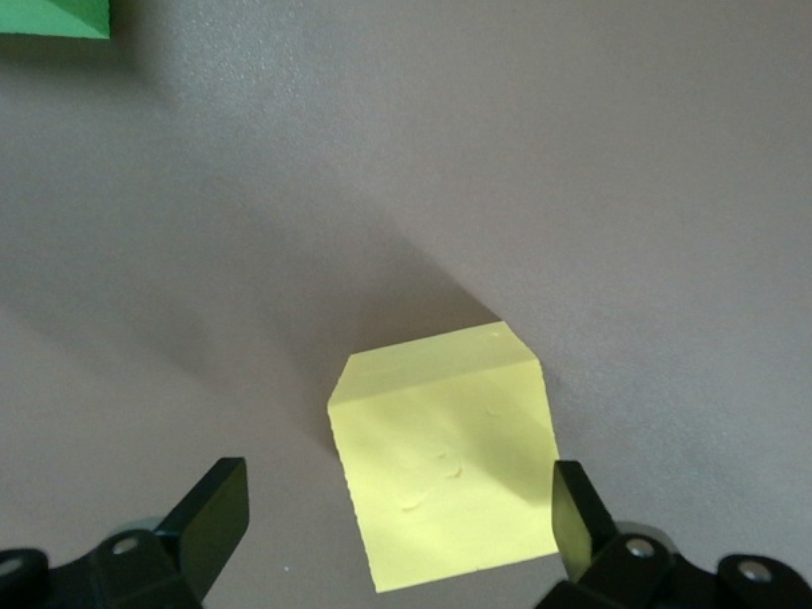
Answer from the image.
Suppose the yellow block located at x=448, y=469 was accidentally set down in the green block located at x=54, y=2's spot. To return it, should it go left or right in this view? Right.
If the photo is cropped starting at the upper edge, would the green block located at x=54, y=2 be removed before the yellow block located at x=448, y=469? Yes.
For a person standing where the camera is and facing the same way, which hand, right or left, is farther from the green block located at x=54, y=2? Right.
